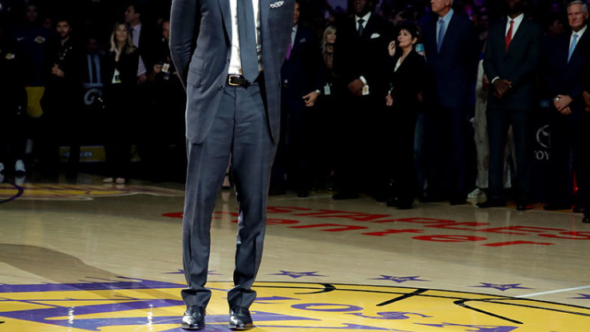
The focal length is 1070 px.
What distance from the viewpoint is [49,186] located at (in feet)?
37.3

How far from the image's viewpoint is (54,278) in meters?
5.48

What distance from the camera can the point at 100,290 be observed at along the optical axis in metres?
5.11

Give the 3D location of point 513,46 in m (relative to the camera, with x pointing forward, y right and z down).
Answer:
(9.57, 1.94, -1.06)

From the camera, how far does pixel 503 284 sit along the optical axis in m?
5.58

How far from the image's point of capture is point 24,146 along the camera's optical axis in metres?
13.3

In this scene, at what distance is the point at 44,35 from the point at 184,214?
998cm

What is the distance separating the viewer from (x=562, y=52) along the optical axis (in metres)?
9.60

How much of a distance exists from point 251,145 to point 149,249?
253 cm

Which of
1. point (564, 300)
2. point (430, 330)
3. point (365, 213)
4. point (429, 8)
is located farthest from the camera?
point (429, 8)

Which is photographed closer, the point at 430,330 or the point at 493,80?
the point at 430,330

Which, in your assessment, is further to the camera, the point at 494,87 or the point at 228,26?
the point at 494,87

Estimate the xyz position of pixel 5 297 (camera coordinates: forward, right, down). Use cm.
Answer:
(481, -130, 59)

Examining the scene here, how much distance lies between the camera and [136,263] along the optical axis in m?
6.04

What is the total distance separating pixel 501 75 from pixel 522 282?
430 centimetres

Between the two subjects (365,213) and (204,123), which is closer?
(204,123)

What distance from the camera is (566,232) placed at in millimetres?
8091

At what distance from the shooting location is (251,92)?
4.32 meters

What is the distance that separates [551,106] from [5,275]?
19.2 feet

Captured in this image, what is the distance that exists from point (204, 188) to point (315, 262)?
200 centimetres

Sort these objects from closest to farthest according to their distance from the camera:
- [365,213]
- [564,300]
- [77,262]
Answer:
[564,300] < [77,262] < [365,213]

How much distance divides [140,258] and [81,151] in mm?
8881

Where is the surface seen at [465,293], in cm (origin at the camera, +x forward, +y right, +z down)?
(524, 82, 61)
